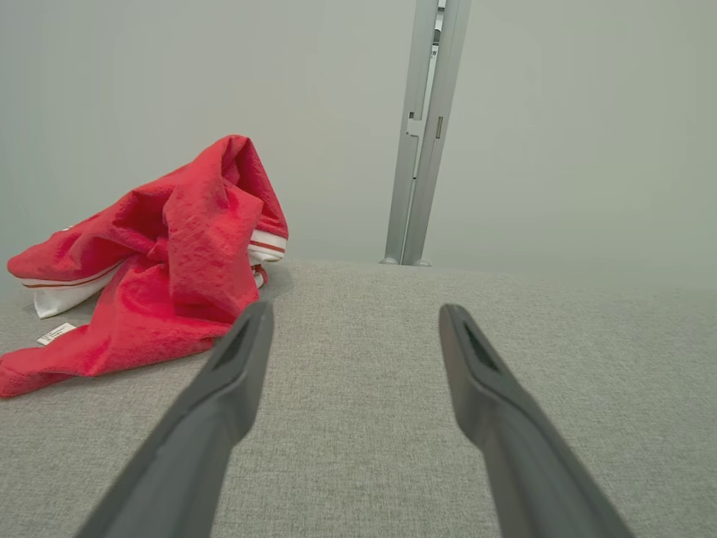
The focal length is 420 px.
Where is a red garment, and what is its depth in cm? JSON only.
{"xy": [177, 227], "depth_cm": 27.5}
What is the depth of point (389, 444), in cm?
24.6
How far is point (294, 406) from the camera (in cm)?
26.5
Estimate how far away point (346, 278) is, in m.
0.434
